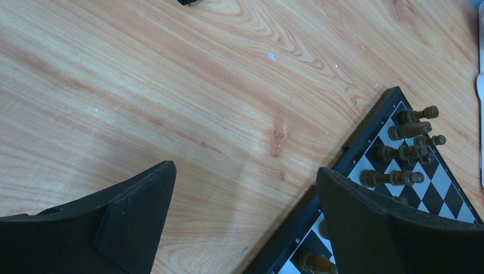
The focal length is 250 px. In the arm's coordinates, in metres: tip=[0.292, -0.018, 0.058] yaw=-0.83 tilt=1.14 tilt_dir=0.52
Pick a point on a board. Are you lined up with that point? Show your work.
Board: at (436, 196)
Going straight down, the gripper lands at: (218, 175)
Gap right in the image ~ 0.263 m
Gap up in the image ~ -0.013 m
Image right, in the arm's axes = (cos(yaw), sin(yaw)) = (cos(-0.83), sin(-0.83)) = (0.675, -0.738)
Image up, in the arm's axes = (-sin(yaw), cos(yaw)) = (0.738, 0.675)
Move = gap right * image right + gap up * image up = 0.263 * (0.675, -0.738) + (-0.013) * (0.738, 0.675) = (0.168, -0.203) m
New position = tip + move = (0.292, -0.018) + (0.168, -0.203) = (0.460, -0.221) m
Length of the move = sqrt(0.168**2 + (-0.203)**2) = 0.264 m
Lined up (within 0.02 m)? 0.264 >= 0.02, so no
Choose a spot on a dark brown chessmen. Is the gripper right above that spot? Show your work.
Dark brown chessmen: at (410, 115)
Going straight down, the gripper lands at: (218, 175)
Gap right in the image ~ 0.208 m
Gap up in the image ~ 0.073 m
Image right, in the arm's axes = (cos(yaw), sin(yaw)) = (cos(-0.83), sin(-0.83)) = (0.675, -0.738)
Image up, in the arm's axes = (-sin(yaw), cos(yaw)) = (0.738, 0.675)
Move = gap right * image right + gap up * image up = 0.208 * (0.675, -0.738) + 0.073 * (0.738, 0.675) = (0.194, -0.104) m
New position = tip + move = (0.292, -0.018) + (0.194, -0.104) = (0.486, -0.122) m
Length of the move = sqrt(0.194**2 + (-0.104)**2) = 0.220 m
Lined up (within 0.02 m)? 0.220 >= 0.02, so no
